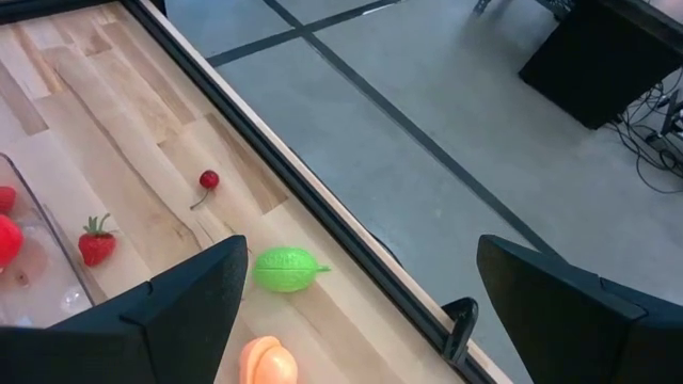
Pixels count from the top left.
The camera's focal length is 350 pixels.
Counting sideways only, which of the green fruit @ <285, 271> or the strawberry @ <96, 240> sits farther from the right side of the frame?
the strawberry
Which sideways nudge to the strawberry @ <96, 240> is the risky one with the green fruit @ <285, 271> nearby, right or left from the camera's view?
right
